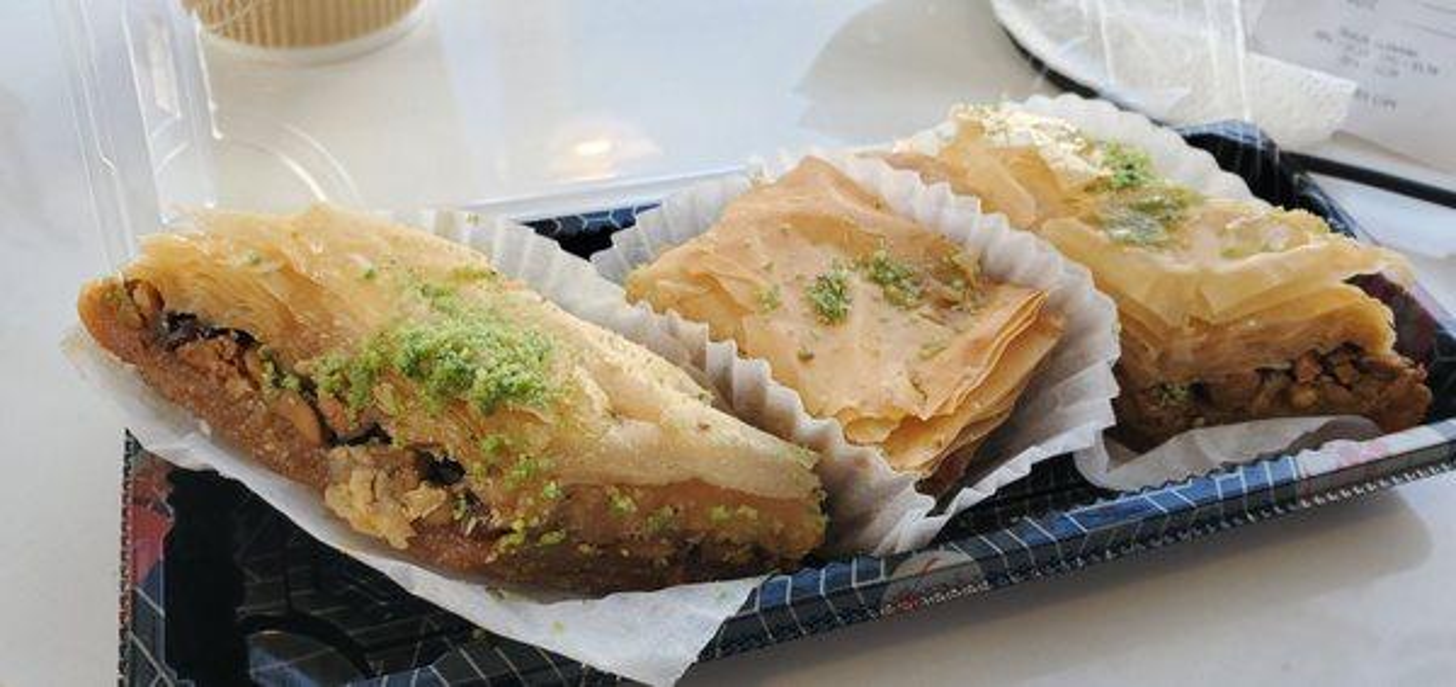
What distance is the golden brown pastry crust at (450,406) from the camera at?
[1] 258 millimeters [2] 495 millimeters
[1]
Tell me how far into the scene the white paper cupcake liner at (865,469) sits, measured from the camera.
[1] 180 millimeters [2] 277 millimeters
[2]
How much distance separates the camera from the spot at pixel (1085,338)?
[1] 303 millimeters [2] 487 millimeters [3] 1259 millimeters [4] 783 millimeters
[1]
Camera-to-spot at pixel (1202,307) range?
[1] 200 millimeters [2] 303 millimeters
[2]
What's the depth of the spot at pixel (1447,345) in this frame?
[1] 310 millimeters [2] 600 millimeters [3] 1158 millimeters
[1]
